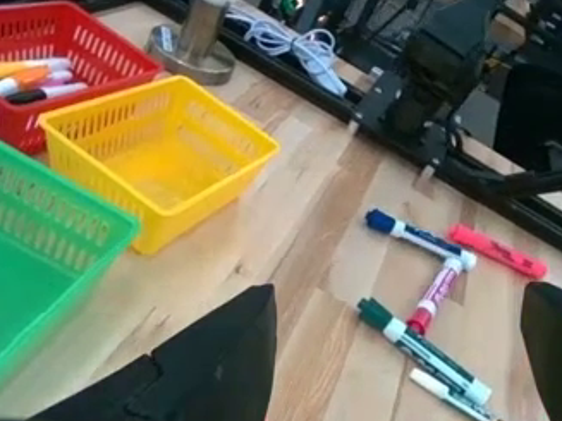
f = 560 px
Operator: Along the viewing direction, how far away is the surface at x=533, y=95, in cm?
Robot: 222.8cm
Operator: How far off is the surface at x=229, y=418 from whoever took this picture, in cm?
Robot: 7.8cm
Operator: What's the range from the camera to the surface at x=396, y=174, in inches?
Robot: 25.3in
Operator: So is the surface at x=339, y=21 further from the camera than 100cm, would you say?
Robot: yes
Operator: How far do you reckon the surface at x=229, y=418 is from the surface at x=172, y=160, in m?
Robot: 0.431m
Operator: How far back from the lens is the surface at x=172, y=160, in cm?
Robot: 49.5cm
